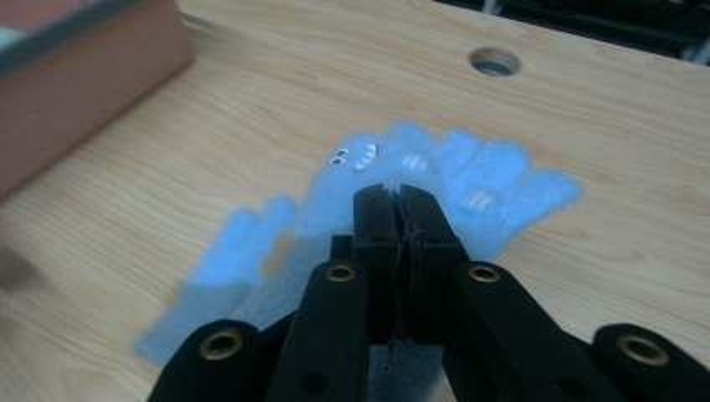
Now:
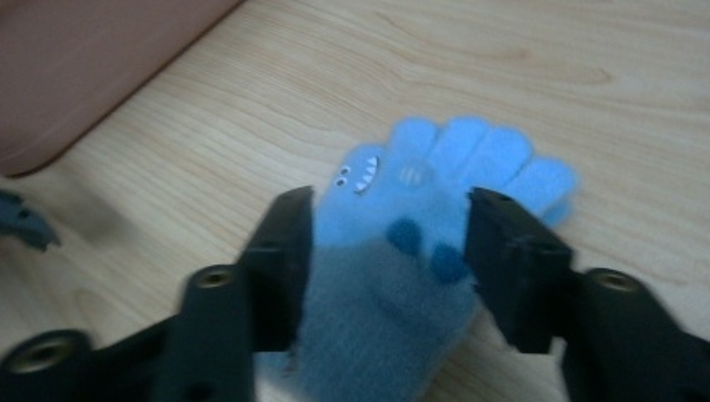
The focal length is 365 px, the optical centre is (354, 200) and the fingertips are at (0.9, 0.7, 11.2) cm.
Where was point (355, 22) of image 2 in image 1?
[243, 112]
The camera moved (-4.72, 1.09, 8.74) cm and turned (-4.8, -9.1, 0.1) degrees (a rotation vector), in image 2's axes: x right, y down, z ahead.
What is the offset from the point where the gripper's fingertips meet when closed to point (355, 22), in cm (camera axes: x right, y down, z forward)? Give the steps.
In image 1: (243, 112)
Lens distortion: small
With the camera's turn undone = (243, 112) rotated by (4.8, 9.1, -0.1) degrees = (302, 83)
Disparity in y = 83 - 22 = 61 px
Pixels from centre = 83 - 200 = -117 px
Depth = (focal length * move down - pixels from centre * move ahead) / disparity = (365 * 1.09 - (-117) * 8.74) / 61 = (397.85 - (-1022.58)) / 61 = 1420.43 / 61 = 23.3 cm
Right of the camera = (x - centre x) * depth / focal length = (355 - 354) * 23.3 / 365 = 0.1 cm
Down from the camera = (y - centre y) * depth / focal length = (22 - 200) * 23.3 / 365 = -11.4 cm
Offset = (right, down, depth) - fingertips = (0.1, -11.4, 23.3) - (0.9, 0.7, 11.2) = (-0.8, -12.1, 12.1) cm
Between the fingers? no
